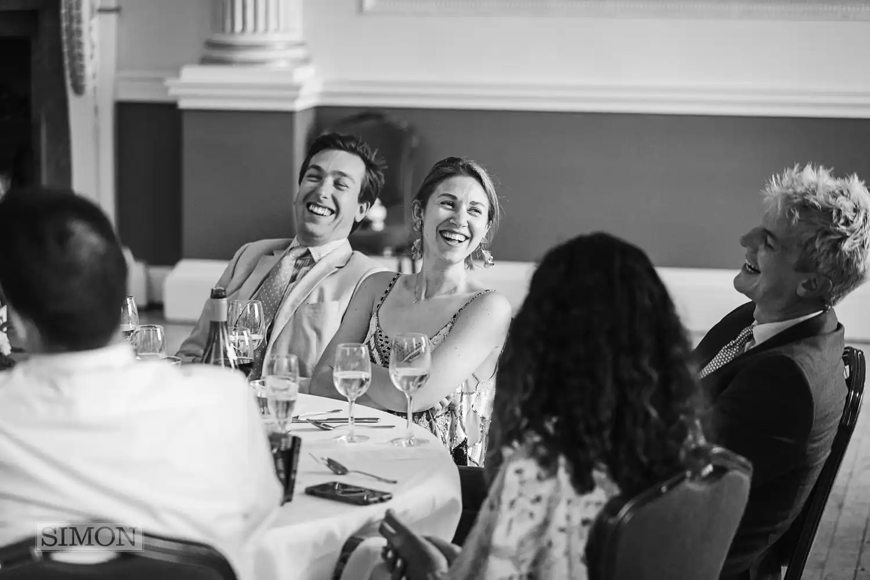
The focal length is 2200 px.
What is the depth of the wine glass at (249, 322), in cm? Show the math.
Endpoints: (253, 299), (254, 348)
Actual size ≈ 9.9 cm
Apparent size = √((254 - 253)² + (348 - 299)²) = 49 px
Depth = focal length · actual size / apparent size = 2200 · 9.9 / 49 = 444.5 cm
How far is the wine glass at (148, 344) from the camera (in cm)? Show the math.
Endpoints: (130, 342), (165, 342)
Actual size ≈ 6.7 cm
Apparent size = 165 - 130 = 35 px
Depth = focal length · actual size / apparent size = 2200 · 6.7 / 35 = 421.1 cm
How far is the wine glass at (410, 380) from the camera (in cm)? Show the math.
Endpoints: (413, 332), (399, 445)
Actual size ≈ 20.7 cm
Apparent size = √((413 - 399)² + (445 - 332)²) = 114 px
Depth = focal length · actual size / apparent size = 2200 · 20.7 / 114 = 399.5 cm
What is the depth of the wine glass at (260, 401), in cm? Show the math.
Endpoints: (258, 379), (263, 419)
Actual size ≈ 7.3 cm
Apparent size = √((263 - 258)² + (419 - 379)²) = 40 px
Depth = focal length · actual size / apparent size = 2200 · 7.3 / 40 = 401.5 cm
